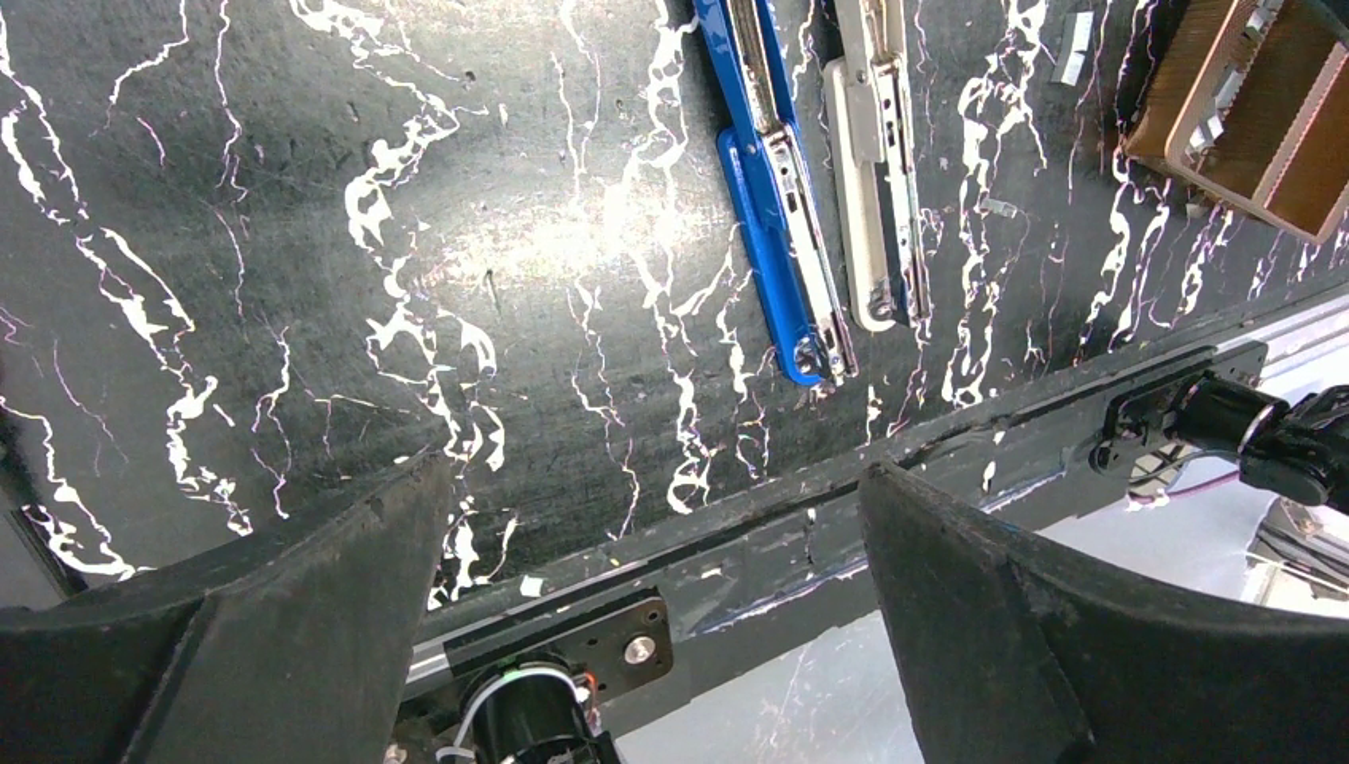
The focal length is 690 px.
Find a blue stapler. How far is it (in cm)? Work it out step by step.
Position in the image: (761, 139)
Edges: (733, 200), (808, 181)
Span in the image = sqrt((808 - 733)^2 + (200 - 181)^2) = 77 px
Physical span: about 3.7 cm
Distance = focal length * physical span / span in the image = 690 * 3.7 / 77 = 33.2 cm
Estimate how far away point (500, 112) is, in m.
0.28
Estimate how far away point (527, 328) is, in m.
0.32
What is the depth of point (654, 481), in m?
0.39
